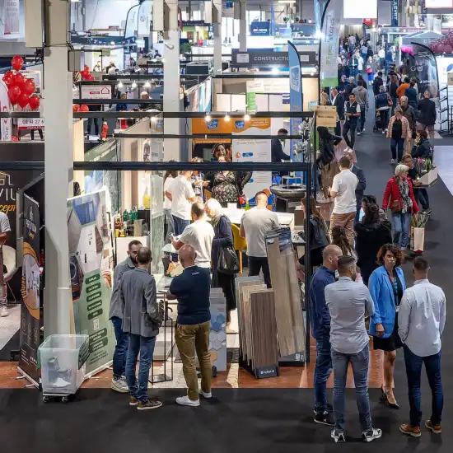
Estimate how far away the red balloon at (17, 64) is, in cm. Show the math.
Edge pixels: (17, 55), (17, 71)
Real span: about 33.0 cm
Span in the image = 71 - 55 = 16 px
Focal length: about 930 px
Distance from the camera = focal length * real span / span in the image = 930 * 33.0 / 16 = 1918.1 cm
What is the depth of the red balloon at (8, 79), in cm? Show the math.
Edge pixels: (7, 70), (7, 86)
Real span: about 30.9 cm
Span in the image = 86 - 70 = 16 px
Distance from the camera = focal length * real span / span in the image = 930 * 30.9 / 16 = 1796.1 cm
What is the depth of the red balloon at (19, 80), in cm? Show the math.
Edge pixels: (20, 72), (20, 89)
Real span: about 32.0 cm
Span in the image = 89 - 72 = 17 px
Distance from the camera = focal length * real span / span in the image = 930 * 32.0 / 17 = 1750.6 cm
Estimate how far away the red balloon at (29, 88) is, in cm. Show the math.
Edge pixels: (29, 78), (29, 95)
Real span: about 32.1 cm
Span in the image = 95 - 78 = 17 px
Distance from the camera = focal length * real span / span in the image = 930 * 32.1 / 17 = 1756.1 cm
